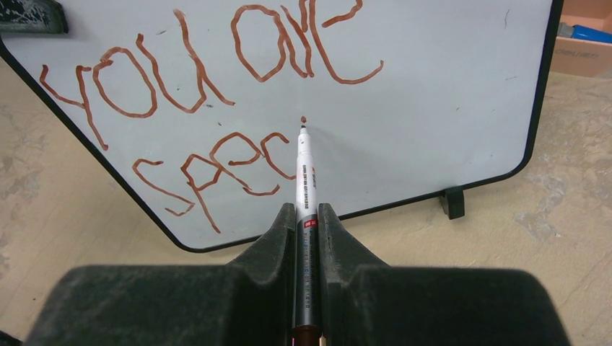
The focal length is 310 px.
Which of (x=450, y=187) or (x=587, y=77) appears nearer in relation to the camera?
(x=450, y=187)

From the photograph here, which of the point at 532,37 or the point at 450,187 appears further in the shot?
the point at 450,187

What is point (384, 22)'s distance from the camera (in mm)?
167

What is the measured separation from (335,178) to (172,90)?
0.410 ft

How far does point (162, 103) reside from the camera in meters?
0.192

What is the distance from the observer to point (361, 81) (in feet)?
0.620

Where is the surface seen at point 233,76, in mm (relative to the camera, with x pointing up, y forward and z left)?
(60, 183, 46)

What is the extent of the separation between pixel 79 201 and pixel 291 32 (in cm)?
32.4

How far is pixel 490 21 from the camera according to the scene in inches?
6.63

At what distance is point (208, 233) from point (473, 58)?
0.236m

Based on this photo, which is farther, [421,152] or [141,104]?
[421,152]

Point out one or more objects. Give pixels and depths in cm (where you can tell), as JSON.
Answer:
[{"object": "marker", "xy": [304, 180]}, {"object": "whiteboard", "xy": [433, 94], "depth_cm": 19.6}]

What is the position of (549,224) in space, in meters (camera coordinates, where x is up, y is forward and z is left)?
(-0.038, 0.257, -0.197)

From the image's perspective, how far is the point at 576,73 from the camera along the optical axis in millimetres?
281

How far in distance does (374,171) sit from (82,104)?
197mm

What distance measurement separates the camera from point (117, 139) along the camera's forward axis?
207 mm

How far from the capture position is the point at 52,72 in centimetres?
17.7

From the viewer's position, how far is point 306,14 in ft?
0.536
